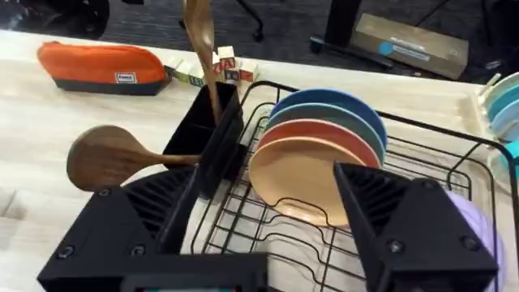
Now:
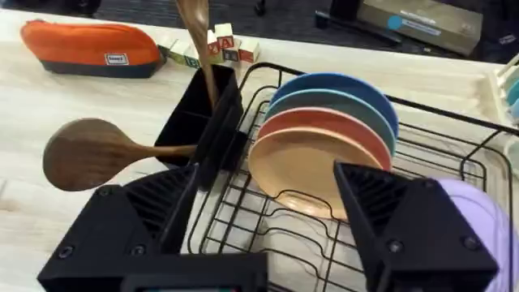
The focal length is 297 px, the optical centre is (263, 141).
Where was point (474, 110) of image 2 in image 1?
[459, 126]
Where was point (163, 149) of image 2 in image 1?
[170, 157]
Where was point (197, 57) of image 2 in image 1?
[201, 76]
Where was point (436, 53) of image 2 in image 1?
[426, 76]
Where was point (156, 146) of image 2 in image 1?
[165, 154]
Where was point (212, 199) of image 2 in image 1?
[213, 208]
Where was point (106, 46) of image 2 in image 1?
[117, 66]
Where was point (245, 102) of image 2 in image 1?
[245, 117]
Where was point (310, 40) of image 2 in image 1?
[305, 64]
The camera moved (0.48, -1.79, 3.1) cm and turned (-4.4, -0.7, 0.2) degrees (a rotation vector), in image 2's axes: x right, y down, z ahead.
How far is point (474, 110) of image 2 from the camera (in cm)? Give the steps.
Match in image 1: (459, 126)
Lens distortion: small
With the camera's turn undone = (459, 126) rotated by (4.4, 0.7, -0.2) degrees = (466, 102)
Parallax in x = 466 - 474 = -8 px, too small to triangulate
Depth by eye ~ 52.4 cm
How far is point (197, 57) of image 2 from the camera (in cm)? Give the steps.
Match in image 1: (201, 76)
Lens distortion: small
With the camera's turn undone = (201, 76) rotated by (4.4, 0.7, -0.2) degrees = (203, 52)
Parallax in x = 203 - 197 = 6 px, too small to triangulate
Depth by eye ~ 54.7 cm
